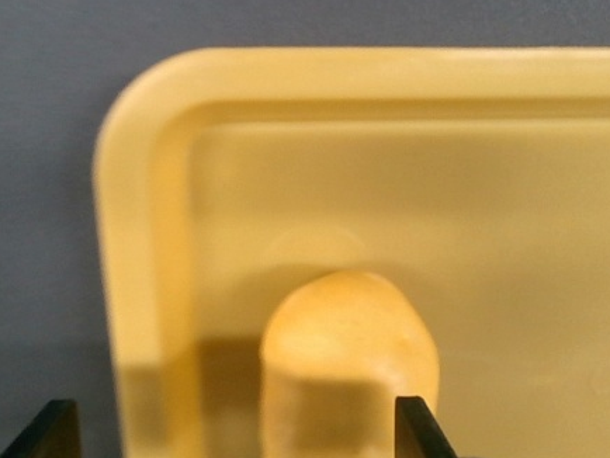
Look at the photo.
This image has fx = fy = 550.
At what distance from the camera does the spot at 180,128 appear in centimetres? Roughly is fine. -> 17 centimeters.
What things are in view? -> A yellow tray, a rounded yellow-orange object, a dark grey surface and two dark gripper tips
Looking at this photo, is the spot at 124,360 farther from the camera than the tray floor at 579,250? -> No.
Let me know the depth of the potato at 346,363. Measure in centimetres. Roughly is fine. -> 17 centimeters.
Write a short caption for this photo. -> A rounded, yellow-orange object sits in a yellow tray on a dark grey surface.
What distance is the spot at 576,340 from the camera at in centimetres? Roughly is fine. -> 22 centimeters.
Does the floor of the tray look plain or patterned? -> Plain, with no printed pattern
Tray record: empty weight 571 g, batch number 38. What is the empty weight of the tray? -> 571 g
